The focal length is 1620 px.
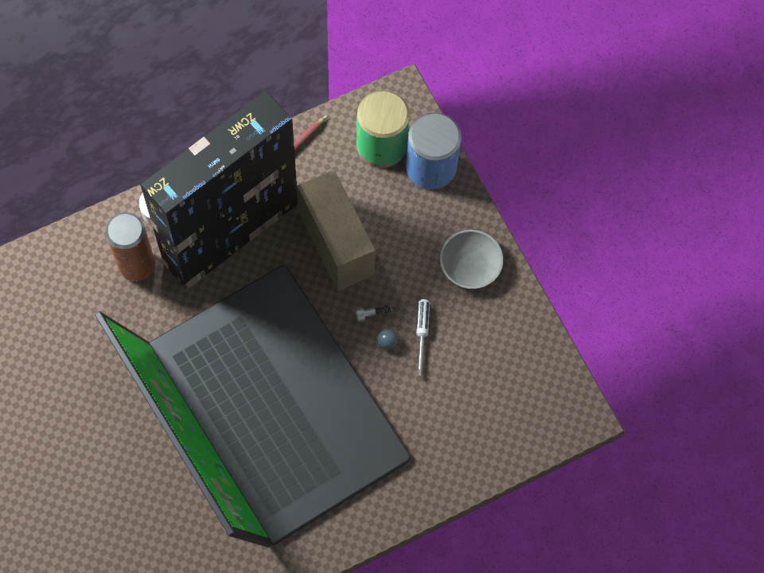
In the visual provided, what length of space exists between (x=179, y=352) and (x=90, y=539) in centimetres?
28.1

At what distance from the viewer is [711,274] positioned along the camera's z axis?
3.224 m

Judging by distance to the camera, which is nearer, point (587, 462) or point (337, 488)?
point (337, 488)

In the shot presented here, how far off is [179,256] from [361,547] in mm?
461

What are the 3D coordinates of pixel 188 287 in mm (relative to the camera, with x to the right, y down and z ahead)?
(-274, 2, 2285)

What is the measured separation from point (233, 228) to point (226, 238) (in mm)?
21

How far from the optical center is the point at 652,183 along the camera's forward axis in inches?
129.53

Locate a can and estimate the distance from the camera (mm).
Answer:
(433, 150), 2251 mm

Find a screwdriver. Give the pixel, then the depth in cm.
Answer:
(422, 328), 225.9 cm

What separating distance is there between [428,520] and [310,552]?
0.540 ft

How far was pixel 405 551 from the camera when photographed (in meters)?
3.021

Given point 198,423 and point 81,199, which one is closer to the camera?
point 198,423

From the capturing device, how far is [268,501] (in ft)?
7.137

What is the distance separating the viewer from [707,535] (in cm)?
304.4

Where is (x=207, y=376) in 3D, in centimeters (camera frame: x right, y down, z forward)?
(-24.1, 12.5, 223.3)

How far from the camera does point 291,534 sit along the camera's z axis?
7.121 feet

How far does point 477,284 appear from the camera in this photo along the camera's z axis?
2.290m

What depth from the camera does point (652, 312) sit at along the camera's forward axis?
125.76 inches

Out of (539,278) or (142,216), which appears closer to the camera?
(142,216)
